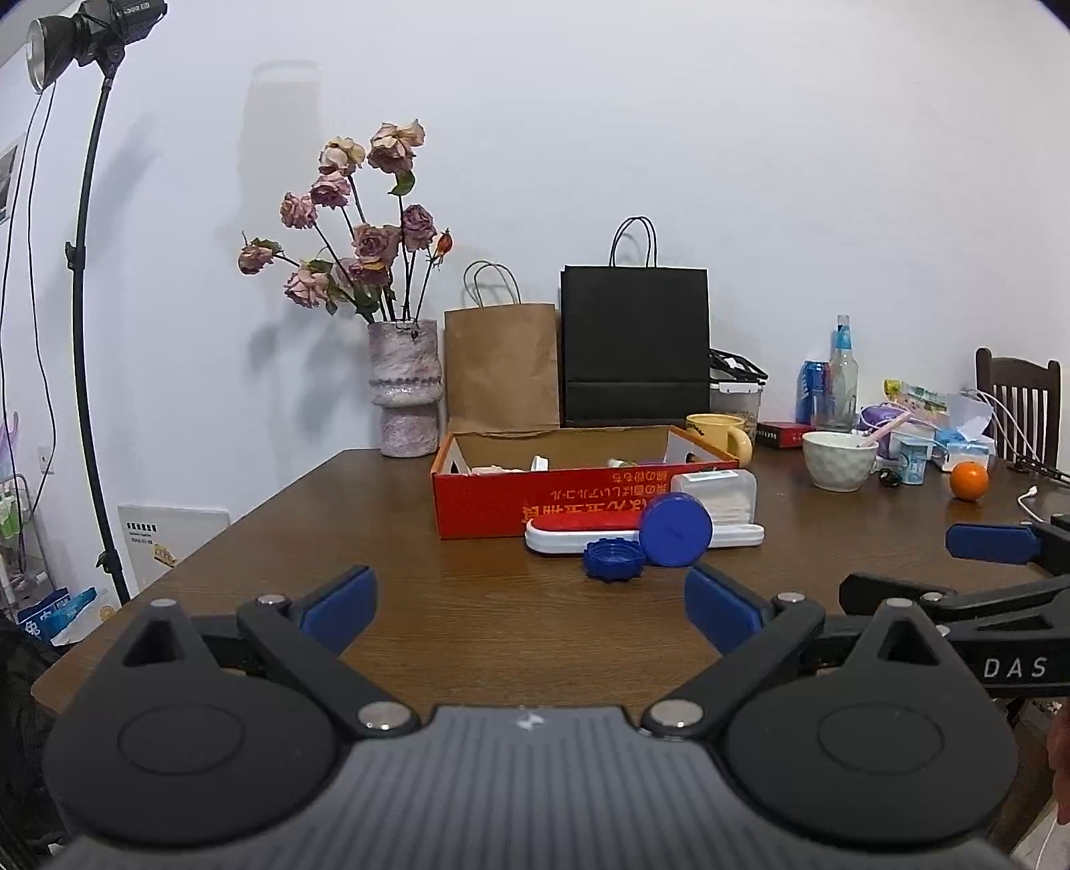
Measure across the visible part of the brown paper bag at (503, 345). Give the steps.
Actual span ~ 20.9 cm
Endpoints: (444, 347), (557, 345)
Span in pixels = sqrt((557 - 444)**2 + (347 - 345)**2) = 113 px
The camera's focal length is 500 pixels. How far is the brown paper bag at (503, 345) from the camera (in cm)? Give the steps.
Depth = focal length * actual span / span in pixels = 500 * 20.9 / 113 = 92.5 cm
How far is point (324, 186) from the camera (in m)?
0.624
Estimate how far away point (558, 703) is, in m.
0.260
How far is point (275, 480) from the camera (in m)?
0.994
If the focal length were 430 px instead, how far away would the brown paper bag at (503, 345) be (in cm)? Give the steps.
Depth = focal length * actual span / span in pixels = 430 * 20.9 / 113 = 79.5 cm
